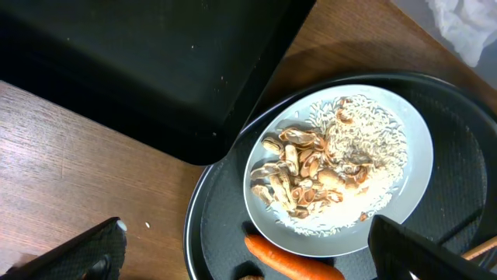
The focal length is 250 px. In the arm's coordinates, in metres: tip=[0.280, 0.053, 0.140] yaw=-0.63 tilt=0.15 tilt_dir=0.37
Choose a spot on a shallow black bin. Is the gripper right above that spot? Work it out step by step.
Shallow black bin: pixel (155, 70)
Where the gripper would land: (236, 134)
Offset right in the image ≈ -0.068 m
Offset up in the image ≈ 0.049 m
Image right, in the arm's axes = (cos(yaw), sin(yaw)) = (cos(-0.63), sin(-0.63)) = (0.808, -0.589)
Image up, in the arm's axes = (-sin(yaw), cos(yaw)) = (0.589, 0.808)
Move = offset right × image right + offset up × image up = -0.068 × (0.808, -0.589) + 0.049 × (0.589, 0.808) = (-0.026, 0.080) m
Target = tip + move = (0.280, 0.053) + (-0.026, 0.080) = (0.254, 0.133) m
Distance to move = √((-0.026)² + 0.080²) = 0.084 m
Lined up (within 0.02 m)? 0.084 ≥ 0.02, so no
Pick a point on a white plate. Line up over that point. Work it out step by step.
White plate: pixel (416, 168)
Where the gripper would land: (236, 134)
Offset right in the image ≈ 0.185 m
Offset up in the image ≈ -0.045 m
Image right, in the arm's axes = (cos(yaw), sin(yaw)) = (cos(-0.63), sin(-0.63)) = (0.808, -0.589)
Image up, in the arm's axes = (-sin(yaw), cos(yaw)) = (0.589, 0.808)
Move = offset right × image right + offset up × image up = 0.185 × (0.808, -0.589) + (-0.045) × (0.589, 0.808) = (0.123, -0.145) m
Target = tip + move = (0.280, 0.053) + (0.123, -0.145) = (0.403, -0.092) m
Distance to move = √(0.123² + (-0.145)²) = 0.190 m
Lined up already (within 0.02 m)? 0.190 ≥ 0.02, so no
